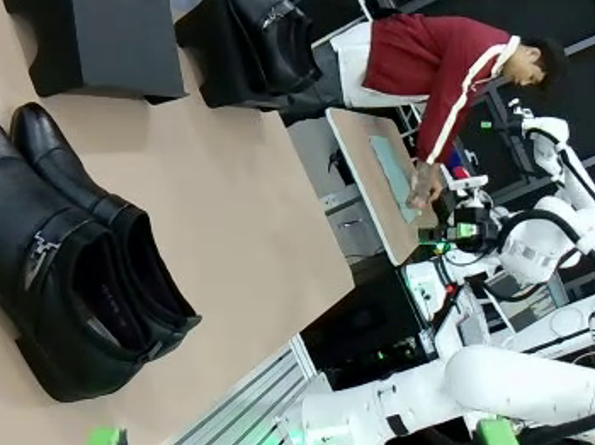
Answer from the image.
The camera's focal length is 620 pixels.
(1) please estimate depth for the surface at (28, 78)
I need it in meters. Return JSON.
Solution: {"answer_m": 0.609}
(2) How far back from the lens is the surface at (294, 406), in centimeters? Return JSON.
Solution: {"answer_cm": 107.9}
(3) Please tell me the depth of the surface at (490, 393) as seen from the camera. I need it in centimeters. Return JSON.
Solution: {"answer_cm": 93.4}
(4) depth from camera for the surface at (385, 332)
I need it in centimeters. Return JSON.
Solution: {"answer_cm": 211.0}
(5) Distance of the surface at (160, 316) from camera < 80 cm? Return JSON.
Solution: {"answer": true}
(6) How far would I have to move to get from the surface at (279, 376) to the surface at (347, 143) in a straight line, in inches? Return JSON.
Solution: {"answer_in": 46.7}
